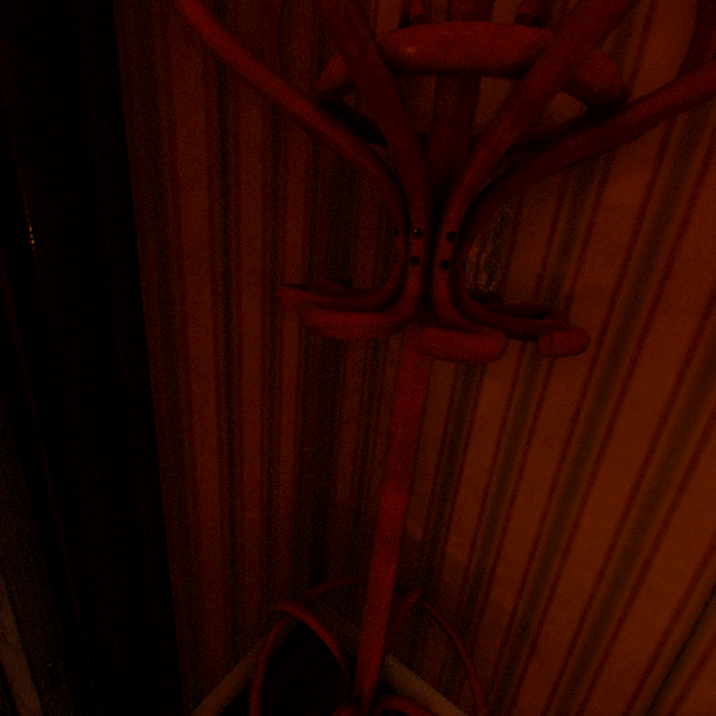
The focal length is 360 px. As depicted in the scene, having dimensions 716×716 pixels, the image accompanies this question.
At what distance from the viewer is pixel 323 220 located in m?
1.17

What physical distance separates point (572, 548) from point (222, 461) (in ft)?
3.35

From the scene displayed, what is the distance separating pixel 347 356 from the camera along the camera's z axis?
129 cm

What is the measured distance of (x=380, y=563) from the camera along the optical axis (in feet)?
2.49

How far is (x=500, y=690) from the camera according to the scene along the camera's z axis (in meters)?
1.22

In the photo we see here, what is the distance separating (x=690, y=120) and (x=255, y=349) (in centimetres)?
110

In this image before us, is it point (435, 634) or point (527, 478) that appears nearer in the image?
point (527, 478)

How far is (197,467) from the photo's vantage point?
1.00m

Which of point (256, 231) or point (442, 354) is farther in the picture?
point (256, 231)

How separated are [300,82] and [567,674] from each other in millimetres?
1853

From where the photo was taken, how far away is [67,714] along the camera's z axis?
999 mm

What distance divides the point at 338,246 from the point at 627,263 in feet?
2.62

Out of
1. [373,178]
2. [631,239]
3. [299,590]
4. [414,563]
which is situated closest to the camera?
[373,178]

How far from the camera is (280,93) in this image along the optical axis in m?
0.46

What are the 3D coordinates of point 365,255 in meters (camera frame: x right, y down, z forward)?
(0.02, -0.33, 1.15)

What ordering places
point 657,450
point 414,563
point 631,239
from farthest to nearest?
point 414,563 → point 657,450 → point 631,239

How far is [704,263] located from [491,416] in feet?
1.86

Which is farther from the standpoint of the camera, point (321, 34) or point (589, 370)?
point (321, 34)

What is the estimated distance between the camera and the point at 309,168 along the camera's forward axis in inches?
41.6

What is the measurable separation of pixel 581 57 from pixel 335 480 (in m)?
1.42

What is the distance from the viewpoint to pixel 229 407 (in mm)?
1046

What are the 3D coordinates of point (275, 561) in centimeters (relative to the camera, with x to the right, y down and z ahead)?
(-33, 82, 145)

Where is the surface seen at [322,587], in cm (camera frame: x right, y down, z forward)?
(-11, 73, 114)
